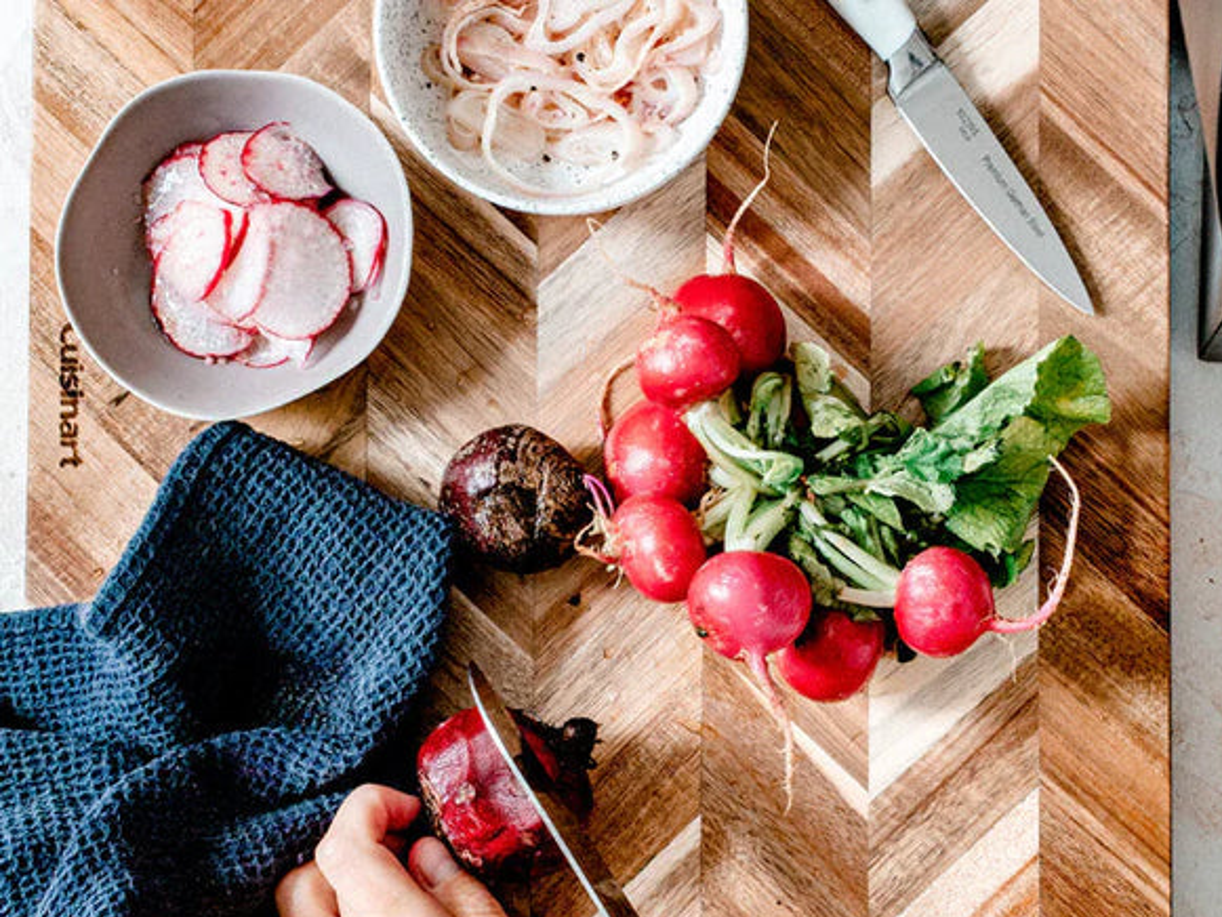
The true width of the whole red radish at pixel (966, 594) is 0.029 meters.
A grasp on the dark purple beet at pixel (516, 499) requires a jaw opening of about 0.049 meters.
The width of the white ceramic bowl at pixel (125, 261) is 0.115 meters.
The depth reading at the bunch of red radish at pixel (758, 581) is 0.683 meters.
